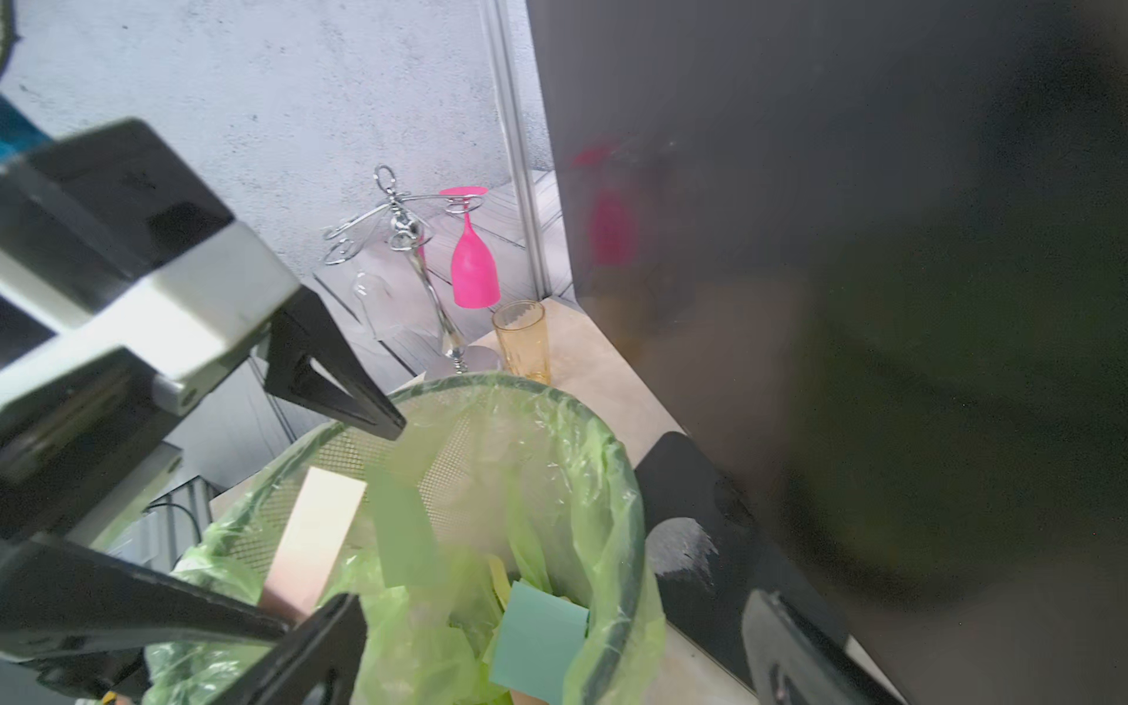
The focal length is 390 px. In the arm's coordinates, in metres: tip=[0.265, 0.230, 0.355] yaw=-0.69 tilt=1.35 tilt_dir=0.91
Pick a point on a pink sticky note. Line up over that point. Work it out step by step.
Pink sticky note: pixel (310, 537)
Where the gripper would land: (589, 698)
Offset right in the picture ≈ -0.098 m
Offset up in the picture ≈ 0.033 m
Picture right, in the arm's axes = (cos(yaw), sin(yaw)) = (cos(-0.69), sin(-0.69)) = (0.771, -0.637)
Picture up, in the arm's axes = (-sin(yaw), cos(yaw)) = (0.637, 0.771)
Move = offset right × picture right + offset up × picture up = -0.098 × (0.771, -0.637) + 0.033 × (0.637, 0.771) = (-0.055, 0.088) m
Target = tip + move = (0.265, 0.230) + (-0.055, 0.088) = (0.210, 0.318) m
Length of the move = √((-0.055)² + 0.088²) = 0.104 m
Lined up already (within 0.02 m)? 0.104 ≥ 0.02, so no
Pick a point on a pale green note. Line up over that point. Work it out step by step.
Pale green note: pixel (402, 531)
Where the gripper would land: (589, 698)
Offset right in the picture ≈ -0.126 m
Offset up in the picture ≈ 0.099 m
Picture right, in the arm's axes = (cos(yaw), sin(yaw)) = (cos(-0.69), sin(-0.69)) = (0.771, -0.637)
Picture up, in the arm's axes = (-sin(yaw), cos(yaw)) = (0.637, 0.771)
Move = offset right × picture right + offset up × picture up = -0.126 × (0.771, -0.637) + 0.099 × (0.637, 0.771) = (-0.034, 0.157) m
Target = tip + move = (0.265, 0.230) + (-0.034, 0.157) = (0.231, 0.387) m
Length of the move = √((-0.034)² + 0.157²) = 0.161 m
Lined up already (within 0.02 m)? 0.161 ≥ 0.02, so no
